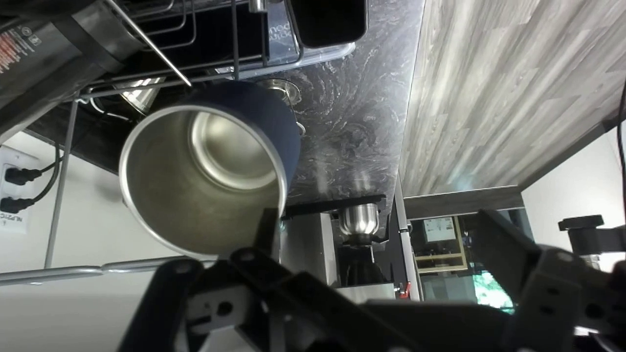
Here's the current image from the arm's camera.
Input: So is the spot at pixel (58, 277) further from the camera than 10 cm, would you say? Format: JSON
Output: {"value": true}
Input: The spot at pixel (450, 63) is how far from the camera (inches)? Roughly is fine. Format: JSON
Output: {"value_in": 91}
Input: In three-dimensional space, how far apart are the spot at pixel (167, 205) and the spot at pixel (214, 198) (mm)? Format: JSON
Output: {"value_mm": 36}
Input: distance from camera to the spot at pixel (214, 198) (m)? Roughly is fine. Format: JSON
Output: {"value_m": 0.26}
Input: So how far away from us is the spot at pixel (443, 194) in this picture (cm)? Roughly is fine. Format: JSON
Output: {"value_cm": 563}
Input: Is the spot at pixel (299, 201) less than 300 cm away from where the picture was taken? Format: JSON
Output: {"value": true}
